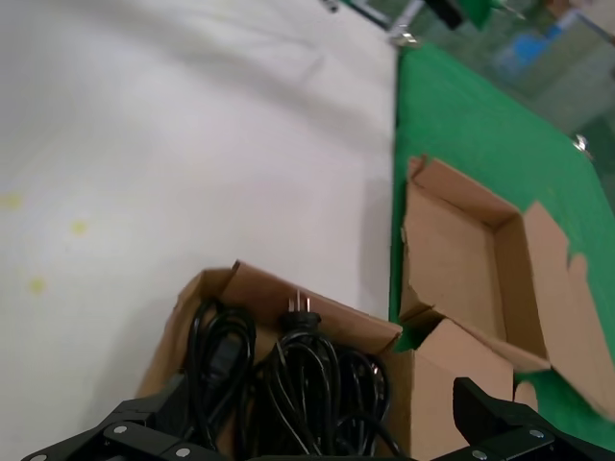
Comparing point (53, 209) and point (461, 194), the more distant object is point (461, 194).
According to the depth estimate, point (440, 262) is 52cm from the camera.
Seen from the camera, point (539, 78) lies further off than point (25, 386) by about 363cm.
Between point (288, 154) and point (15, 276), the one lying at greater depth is point (288, 154).
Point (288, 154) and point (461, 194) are 28cm apart.
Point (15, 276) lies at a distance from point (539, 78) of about 474cm.
